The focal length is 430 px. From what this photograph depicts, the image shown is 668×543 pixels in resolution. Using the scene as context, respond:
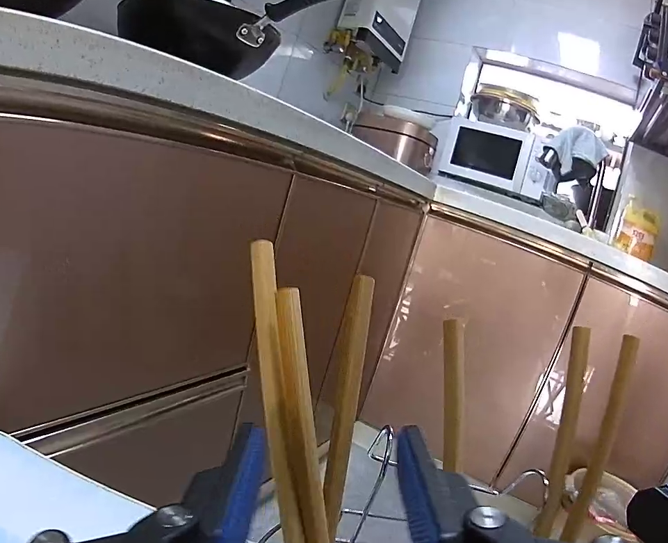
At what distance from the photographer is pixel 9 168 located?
257 mm

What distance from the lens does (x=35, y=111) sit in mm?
259

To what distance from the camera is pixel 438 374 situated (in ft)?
3.580

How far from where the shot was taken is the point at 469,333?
1.048 m

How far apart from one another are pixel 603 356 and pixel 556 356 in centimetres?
12.2

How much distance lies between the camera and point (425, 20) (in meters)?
1.569

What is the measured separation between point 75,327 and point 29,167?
0.164 meters

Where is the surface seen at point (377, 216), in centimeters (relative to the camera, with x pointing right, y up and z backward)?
(8.8, 11.1, -85.7)

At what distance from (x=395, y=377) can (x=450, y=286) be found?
0.298m

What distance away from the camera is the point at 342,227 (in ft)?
2.459

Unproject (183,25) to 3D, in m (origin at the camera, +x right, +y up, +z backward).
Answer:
(-0.234, 0.401, -0.575)

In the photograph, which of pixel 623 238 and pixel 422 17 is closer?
pixel 623 238

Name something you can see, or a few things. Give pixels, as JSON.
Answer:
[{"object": "window", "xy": [550, 79]}]

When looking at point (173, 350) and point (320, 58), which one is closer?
point (173, 350)

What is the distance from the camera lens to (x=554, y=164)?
1158 mm

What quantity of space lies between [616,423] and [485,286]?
0.931 m

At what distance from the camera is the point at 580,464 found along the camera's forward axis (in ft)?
2.926

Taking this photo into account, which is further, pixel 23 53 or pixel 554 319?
pixel 554 319
